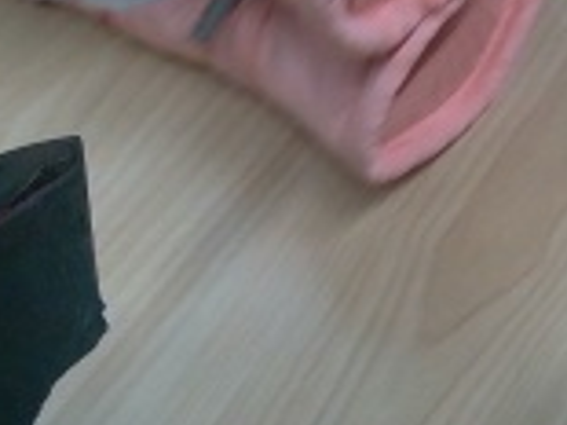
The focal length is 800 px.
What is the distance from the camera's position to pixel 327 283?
0.187 metres

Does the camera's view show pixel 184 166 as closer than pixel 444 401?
No

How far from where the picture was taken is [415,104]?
0.198 metres

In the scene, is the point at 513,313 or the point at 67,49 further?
the point at 67,49

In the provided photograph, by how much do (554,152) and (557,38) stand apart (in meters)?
0.040

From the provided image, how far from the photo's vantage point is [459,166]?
198 mm

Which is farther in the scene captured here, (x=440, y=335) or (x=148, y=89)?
(x=148, y=89)

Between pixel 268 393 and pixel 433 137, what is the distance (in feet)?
0.241

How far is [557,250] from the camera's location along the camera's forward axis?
0.596ft

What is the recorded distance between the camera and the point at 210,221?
0.202 meters

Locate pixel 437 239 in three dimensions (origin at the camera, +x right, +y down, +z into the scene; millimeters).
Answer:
(37, 7, 189)

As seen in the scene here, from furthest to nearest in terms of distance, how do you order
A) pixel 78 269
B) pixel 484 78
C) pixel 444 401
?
pixel 484 78, pixel 444 401, pixel 78 269

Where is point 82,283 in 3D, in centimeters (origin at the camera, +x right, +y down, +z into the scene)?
(-2.2, 0.8, 9.4)

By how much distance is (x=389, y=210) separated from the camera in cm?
19.5

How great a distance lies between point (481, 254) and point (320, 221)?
4.0 cm

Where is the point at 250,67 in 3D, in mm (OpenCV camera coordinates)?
(-8, -37, 206)

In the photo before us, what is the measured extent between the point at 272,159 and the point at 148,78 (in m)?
0.049

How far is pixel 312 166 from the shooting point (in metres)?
0.206

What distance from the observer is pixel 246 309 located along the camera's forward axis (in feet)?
0.616

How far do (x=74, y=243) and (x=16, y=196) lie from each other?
0.012m

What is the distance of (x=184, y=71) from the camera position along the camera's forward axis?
23.1 cm

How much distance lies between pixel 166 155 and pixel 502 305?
9.6 cm

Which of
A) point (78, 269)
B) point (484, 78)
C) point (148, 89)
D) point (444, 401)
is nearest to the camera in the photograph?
point (78, 269)
